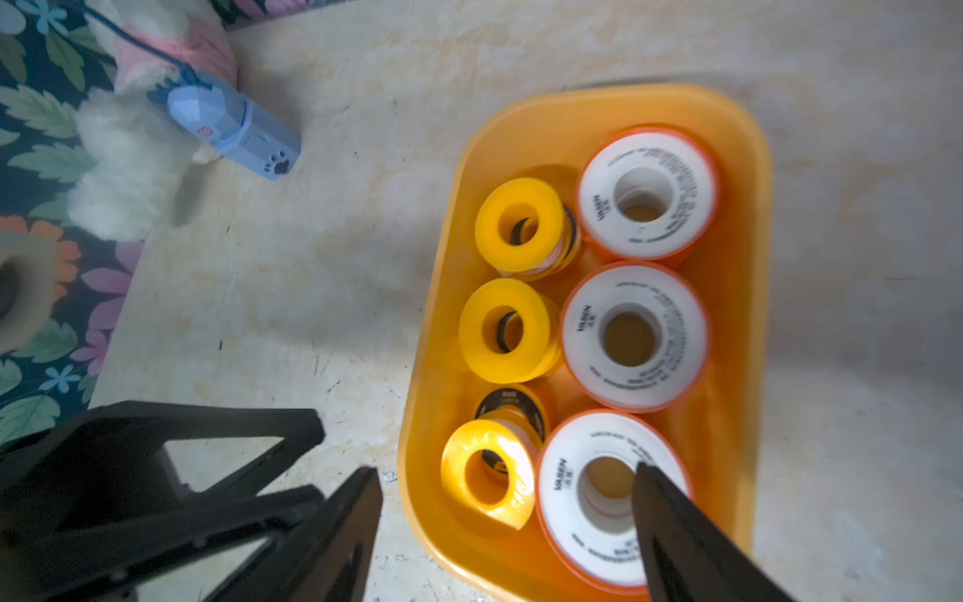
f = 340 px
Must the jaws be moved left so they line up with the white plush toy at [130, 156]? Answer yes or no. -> yes
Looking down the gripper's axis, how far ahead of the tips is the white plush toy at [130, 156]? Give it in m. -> Roughly 0.239 m ahead of the tips.
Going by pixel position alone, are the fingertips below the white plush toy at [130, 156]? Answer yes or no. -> Yes.
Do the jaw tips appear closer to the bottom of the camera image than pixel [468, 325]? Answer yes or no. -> Yes.
